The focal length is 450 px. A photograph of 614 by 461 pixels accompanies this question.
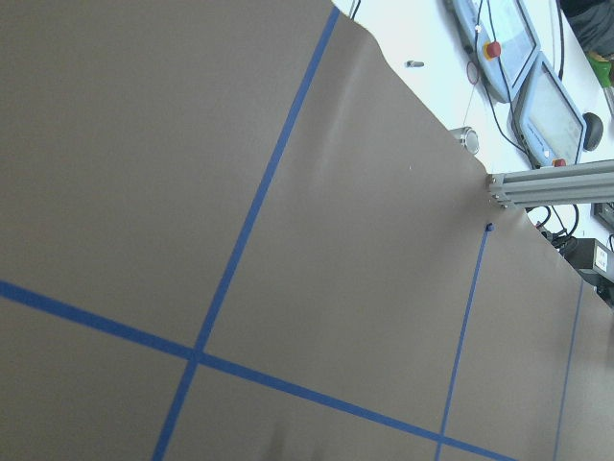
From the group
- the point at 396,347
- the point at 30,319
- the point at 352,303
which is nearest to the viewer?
the point at 30,319

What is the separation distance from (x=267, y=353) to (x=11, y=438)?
215mm

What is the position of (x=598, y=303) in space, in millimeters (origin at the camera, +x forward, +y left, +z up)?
(1021, -668, -160)

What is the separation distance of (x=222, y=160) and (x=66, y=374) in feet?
0.704

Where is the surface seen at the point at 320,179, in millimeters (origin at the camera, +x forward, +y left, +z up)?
(491, -15, 59)

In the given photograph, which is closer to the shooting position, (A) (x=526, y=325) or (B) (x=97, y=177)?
(B) (x=97, y=177)

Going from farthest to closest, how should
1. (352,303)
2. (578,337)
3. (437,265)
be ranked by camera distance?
(578,337)
(437,265)
(352,303)

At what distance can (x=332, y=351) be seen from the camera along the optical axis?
0.498 metres

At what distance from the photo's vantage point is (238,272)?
0.423 metres

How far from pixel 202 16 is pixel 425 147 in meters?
0.341

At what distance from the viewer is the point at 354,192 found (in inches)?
20.62

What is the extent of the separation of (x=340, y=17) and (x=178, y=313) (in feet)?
1.209

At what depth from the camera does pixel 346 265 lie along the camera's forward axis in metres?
0.514

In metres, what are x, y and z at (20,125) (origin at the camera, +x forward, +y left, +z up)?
(0.312, 0.201, 0.076)

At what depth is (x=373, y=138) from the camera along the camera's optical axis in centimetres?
54.6

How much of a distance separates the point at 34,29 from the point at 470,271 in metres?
0.609

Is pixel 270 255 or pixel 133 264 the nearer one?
pixel 133 264

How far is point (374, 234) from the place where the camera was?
54.5cm

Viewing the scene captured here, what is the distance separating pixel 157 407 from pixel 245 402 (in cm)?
8.6

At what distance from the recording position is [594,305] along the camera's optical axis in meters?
1.004

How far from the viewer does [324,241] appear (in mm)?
493

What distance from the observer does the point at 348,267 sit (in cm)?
51.6

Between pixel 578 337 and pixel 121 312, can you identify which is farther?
pixel 578 337
